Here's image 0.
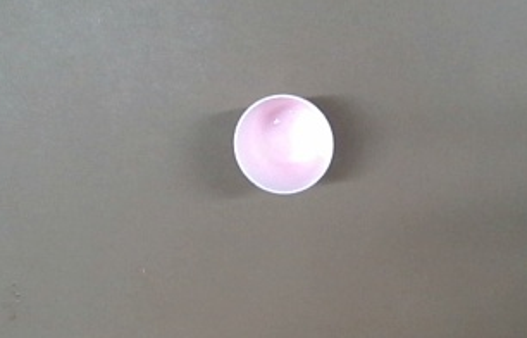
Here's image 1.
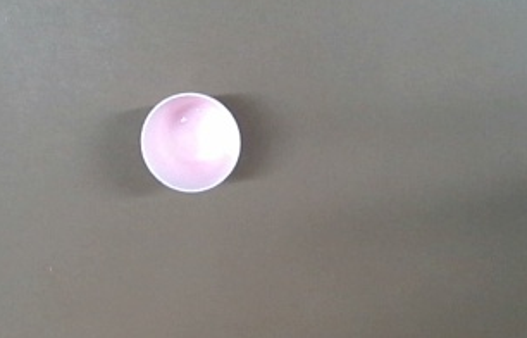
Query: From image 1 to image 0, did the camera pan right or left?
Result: left
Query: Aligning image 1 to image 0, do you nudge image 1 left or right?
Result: right
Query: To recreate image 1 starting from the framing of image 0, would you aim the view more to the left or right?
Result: right
